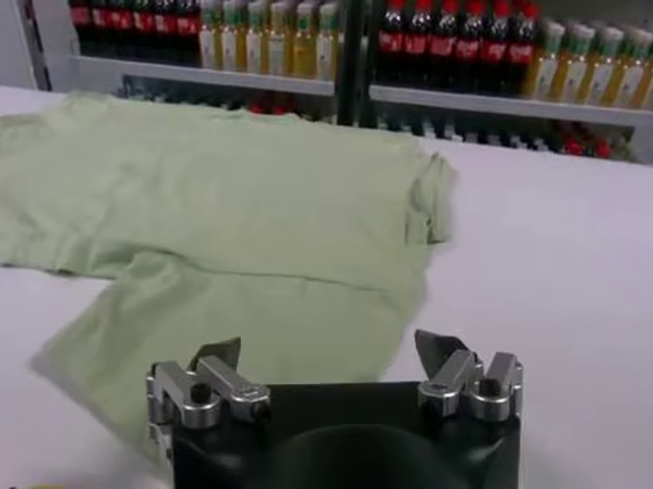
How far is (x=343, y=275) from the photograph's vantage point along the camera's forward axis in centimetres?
35.6

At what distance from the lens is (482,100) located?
49.11 inches

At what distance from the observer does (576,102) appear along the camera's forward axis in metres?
1.246

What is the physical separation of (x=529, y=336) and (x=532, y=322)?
17 mm

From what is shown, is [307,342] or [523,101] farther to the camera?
[523,101]

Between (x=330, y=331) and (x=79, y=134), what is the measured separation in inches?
18.49

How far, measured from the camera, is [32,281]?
1.068 feet

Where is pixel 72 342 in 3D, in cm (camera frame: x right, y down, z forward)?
(-16.0, 6.2, 27.3)

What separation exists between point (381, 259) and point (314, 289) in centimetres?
7.0

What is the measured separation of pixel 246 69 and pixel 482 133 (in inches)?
31.10

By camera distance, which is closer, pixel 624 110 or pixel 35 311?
pixel 35 311

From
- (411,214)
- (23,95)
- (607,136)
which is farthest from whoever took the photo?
(607,136)

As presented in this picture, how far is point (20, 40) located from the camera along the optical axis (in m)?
2.063

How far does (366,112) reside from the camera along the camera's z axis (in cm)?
132.4

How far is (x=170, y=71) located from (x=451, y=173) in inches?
44.48

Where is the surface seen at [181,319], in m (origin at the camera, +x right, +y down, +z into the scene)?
(-0.101, 0.052, 0.303)

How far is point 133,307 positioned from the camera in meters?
0.300

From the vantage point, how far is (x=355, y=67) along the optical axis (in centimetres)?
120.7

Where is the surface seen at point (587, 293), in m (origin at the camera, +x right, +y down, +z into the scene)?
(0.210, 0.039, 0.355)

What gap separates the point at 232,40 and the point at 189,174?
99.9 centimetres

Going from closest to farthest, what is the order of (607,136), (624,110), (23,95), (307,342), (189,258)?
(307,342) < (189,258) < (23,95) < (624,110) < (607,136)

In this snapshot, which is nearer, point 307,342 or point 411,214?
point 307,342

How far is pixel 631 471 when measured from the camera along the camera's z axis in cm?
22.9
